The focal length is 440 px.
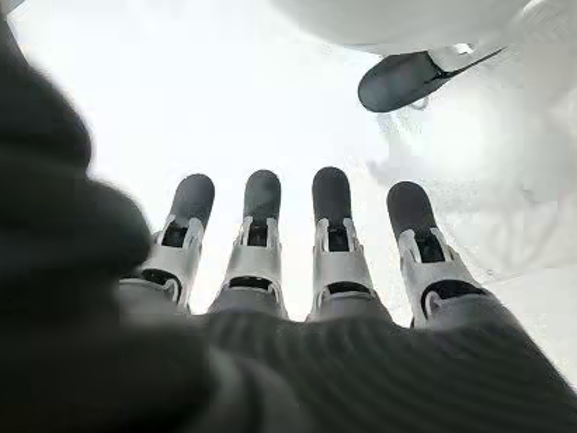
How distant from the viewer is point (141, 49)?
0.571 meters

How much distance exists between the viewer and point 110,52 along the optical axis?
22.90 inches

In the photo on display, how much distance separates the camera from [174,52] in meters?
0.563

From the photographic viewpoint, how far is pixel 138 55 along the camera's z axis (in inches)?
22.63

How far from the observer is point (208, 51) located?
55.4 centimetres

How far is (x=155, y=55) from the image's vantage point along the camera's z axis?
1.870 ft

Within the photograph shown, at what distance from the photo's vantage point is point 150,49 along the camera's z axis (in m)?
0.568

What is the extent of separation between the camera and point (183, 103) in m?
0.582

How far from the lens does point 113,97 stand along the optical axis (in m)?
0.601
